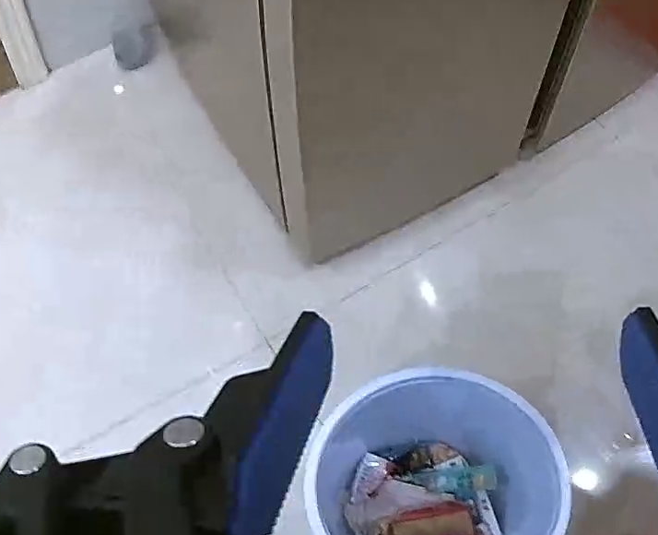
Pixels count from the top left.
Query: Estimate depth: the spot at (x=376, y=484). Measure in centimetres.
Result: About 67.9 cm
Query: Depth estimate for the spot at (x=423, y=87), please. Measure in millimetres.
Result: About 636 mm
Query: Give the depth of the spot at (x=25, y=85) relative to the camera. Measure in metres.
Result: About 1.077 m
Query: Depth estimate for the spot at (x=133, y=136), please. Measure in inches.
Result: About 39.8 in
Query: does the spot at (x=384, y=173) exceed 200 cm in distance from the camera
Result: Nope
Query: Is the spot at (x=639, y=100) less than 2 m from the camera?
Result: Yep
